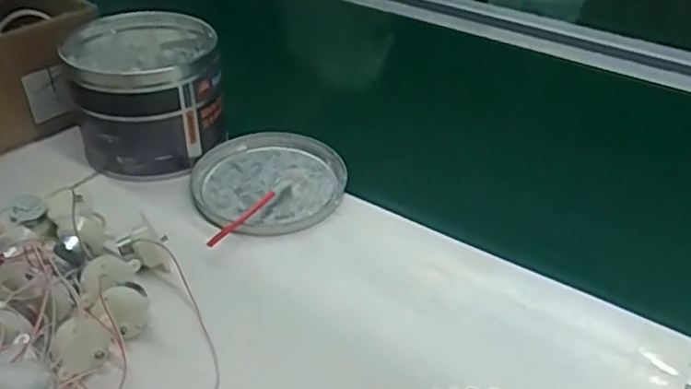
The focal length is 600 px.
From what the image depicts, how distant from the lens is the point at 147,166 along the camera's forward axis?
50.9 cm

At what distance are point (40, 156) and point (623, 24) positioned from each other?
3.390 ft

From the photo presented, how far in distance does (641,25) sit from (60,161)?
41.08 inches

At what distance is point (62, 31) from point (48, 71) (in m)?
0.038

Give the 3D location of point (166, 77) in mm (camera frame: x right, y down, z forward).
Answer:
(-141, -92, 472)

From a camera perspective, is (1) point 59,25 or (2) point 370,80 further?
(2) point 370,80

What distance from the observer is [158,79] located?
0.468 metres

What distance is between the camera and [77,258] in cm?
42.3

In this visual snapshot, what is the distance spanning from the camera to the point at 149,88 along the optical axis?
1.537 feet

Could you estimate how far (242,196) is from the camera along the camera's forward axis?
1.664 ft

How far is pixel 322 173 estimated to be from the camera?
53.3 cm

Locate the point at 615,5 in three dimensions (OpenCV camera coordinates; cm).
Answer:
(50.4, -35.3, 111.6)

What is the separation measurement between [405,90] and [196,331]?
1.558 m

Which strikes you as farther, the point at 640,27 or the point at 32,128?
the point at 640,27

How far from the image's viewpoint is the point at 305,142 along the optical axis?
56.2 centimetres

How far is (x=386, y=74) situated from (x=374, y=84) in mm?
52

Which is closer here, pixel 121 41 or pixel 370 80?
pixel 121 41

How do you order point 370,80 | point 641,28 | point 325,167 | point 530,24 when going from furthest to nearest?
1. point 370,80
2. point 641,28
3. point 530,24
4. point 325,167

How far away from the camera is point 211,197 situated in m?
0.505

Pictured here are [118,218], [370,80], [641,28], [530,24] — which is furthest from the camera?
[370,80]

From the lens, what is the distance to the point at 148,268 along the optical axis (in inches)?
16.87

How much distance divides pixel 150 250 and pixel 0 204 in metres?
0.127

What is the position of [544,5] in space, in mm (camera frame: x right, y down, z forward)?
(360, -343, 1086)
